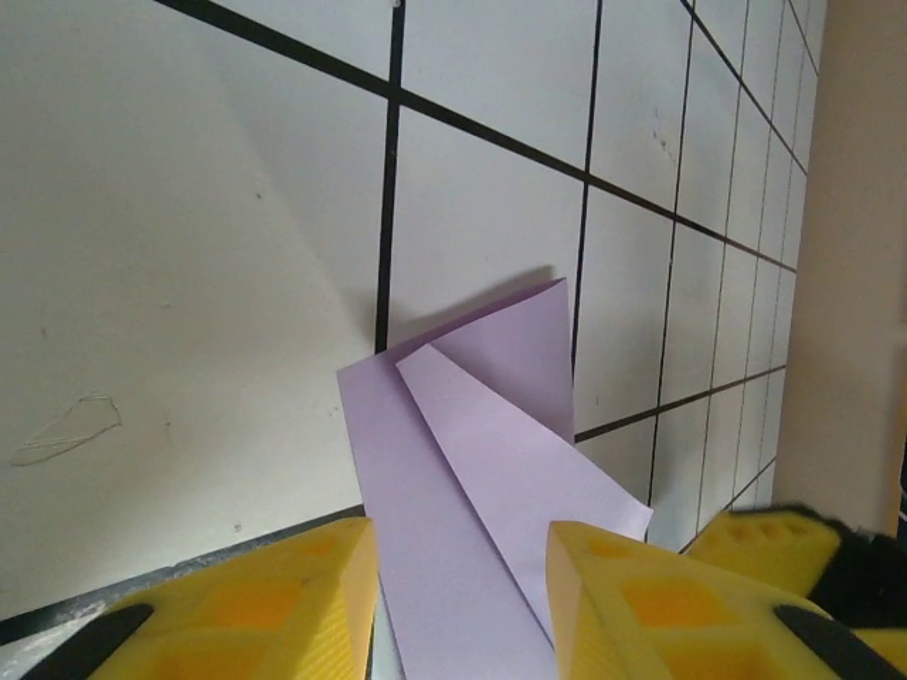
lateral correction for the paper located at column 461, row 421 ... right: 0.001 meters
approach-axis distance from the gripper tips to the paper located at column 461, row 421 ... 0.063 meters
